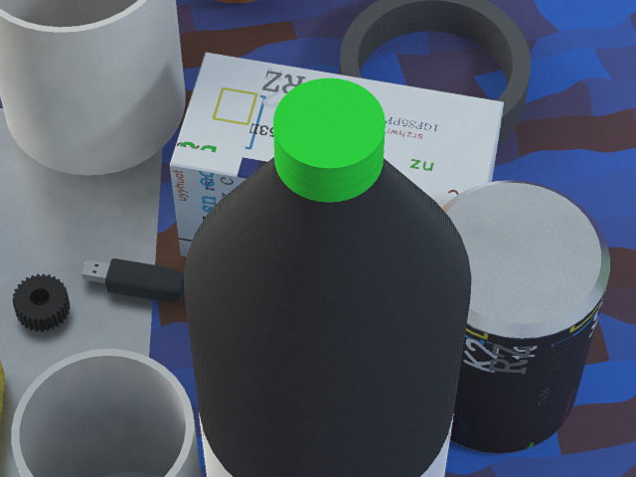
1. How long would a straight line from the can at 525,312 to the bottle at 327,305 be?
approximately 19.2 cm
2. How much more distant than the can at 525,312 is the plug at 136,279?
approximately 12.3 cm
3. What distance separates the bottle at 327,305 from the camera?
approximately 47.7 cm
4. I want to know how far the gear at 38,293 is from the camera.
approximately 77.7 cm
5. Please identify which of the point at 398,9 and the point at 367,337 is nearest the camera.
the point at 367,337
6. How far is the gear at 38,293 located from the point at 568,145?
approximately 26.7 cm
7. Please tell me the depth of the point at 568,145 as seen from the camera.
approximately 83.2 cm
